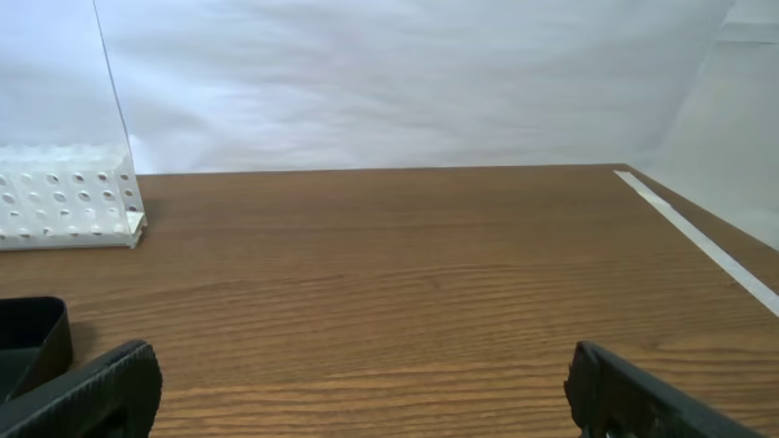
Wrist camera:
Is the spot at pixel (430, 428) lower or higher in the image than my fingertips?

Lower

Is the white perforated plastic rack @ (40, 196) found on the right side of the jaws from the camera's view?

No

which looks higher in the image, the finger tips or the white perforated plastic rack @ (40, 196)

The white perforated plastic rack @ (40, 196)

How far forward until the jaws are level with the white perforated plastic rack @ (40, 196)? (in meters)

0.262 meters

